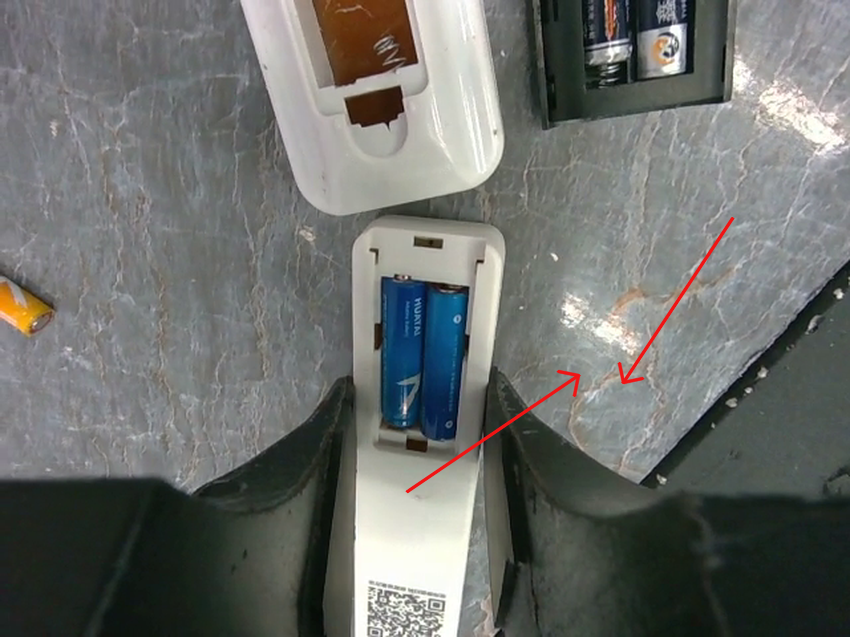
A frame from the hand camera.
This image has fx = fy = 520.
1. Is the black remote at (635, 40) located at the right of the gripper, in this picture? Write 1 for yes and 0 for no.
1
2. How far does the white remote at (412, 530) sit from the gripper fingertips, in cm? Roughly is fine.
4 cm.
